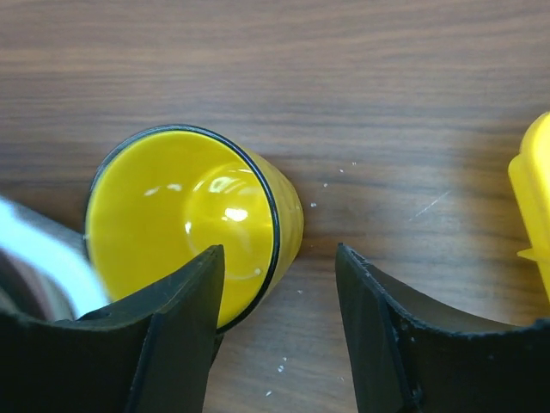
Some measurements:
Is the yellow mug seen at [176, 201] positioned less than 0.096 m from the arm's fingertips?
Yes.
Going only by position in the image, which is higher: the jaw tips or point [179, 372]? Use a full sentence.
In the image, the jaw tips appear higher than point [179, 372].
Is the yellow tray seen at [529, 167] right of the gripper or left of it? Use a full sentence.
In the photo, the yellow tray seen at [529, 167] is found to the right of the gripper.
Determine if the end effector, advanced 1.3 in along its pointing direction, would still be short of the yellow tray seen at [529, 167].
No.
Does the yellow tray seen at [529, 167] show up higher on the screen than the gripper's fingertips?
Yes.
